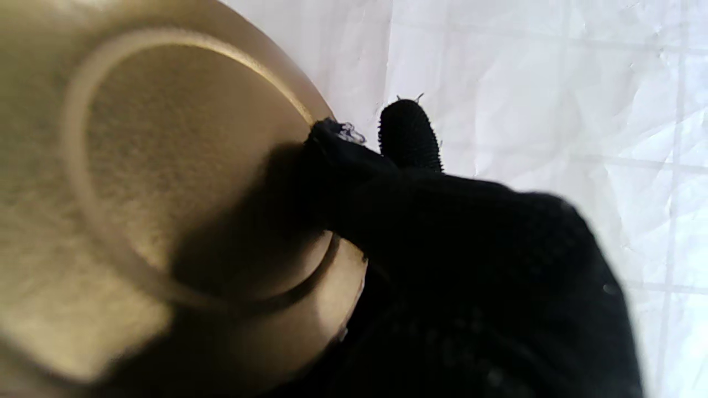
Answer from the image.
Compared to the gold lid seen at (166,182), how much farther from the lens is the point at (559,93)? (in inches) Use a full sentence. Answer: The depth of the point at (559,93) exceeds that of the gold lid seen at (166,182) by 9in.
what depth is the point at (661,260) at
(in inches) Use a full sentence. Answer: The distance between the lens and the point at (661,260) is 11in.
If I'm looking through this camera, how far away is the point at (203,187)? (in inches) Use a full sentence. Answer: In this image, the depth of the point at (203,187) is roughly 3in.
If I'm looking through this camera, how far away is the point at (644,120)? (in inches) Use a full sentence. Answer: The z-distance from the camera to the point at (644,120) is 11in.
